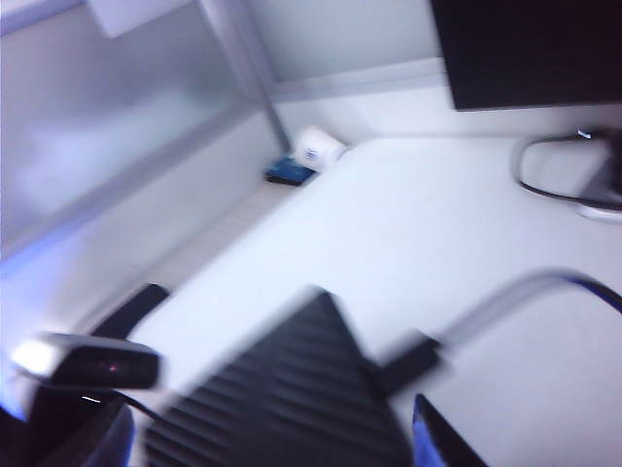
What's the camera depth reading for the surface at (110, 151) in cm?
68.3

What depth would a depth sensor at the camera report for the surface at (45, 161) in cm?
63.0

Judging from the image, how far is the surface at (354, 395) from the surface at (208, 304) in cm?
36.5

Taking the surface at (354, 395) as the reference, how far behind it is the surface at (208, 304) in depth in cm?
33.7

